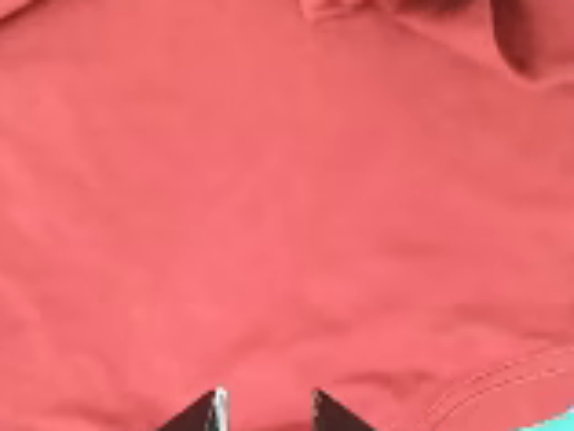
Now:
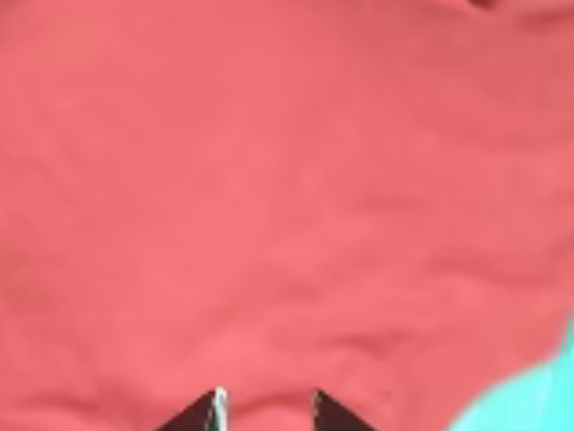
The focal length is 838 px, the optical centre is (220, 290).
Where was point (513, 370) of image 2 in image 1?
[525, 418]
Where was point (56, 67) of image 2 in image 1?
[98, 88]
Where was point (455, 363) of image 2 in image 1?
[468, 407]
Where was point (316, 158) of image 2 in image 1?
[347, 199]
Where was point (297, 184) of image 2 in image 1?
[328, 222]
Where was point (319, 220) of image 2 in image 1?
[347, 259]
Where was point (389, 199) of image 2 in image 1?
[416, 244]
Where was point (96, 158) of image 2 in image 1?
[132, 180]
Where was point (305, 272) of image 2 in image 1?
[329, 307]
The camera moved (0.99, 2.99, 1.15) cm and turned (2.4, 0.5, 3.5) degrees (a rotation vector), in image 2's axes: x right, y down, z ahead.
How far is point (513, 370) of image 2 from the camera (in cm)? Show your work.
Match in image 1: (525, 418)
Lens distortion: small
Corrected for the turn = (525, 418) rotated by (-2.4, -0.5, -3.5) degrees = (527, 435)
Parallax in y = 435 - 370 = 65 px
Pixels from centre = 435 - 290 = 145 px
Depth = (focal length · move down - pixels from centre · move ahead) / parallax = (838 · 2.99 - 145 · 1.15) / 65 = (2505.62 - 166.75) / 65 = 2338.87 / 65 = 36.0 cm
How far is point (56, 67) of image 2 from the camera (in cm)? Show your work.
Match in image 1: (98, 88)
Lens distortion: small
Corrected for the turn = (98, 88) rotated by (-2.4, -0.5, -3.5) degrees = (81, 132)
Parallax in y = 132 - 67 = 65 px
Pixels from centre = 132 - 290 = -158 px
Depth = (focal length · move down - pixels from centre · move ahead) / parallax = (838 · 2.99 - (-158) · 1.15) / 65 = (2505.62 - (-181.7)) / 65 = 2687.32 / 65 = 41.3 cm
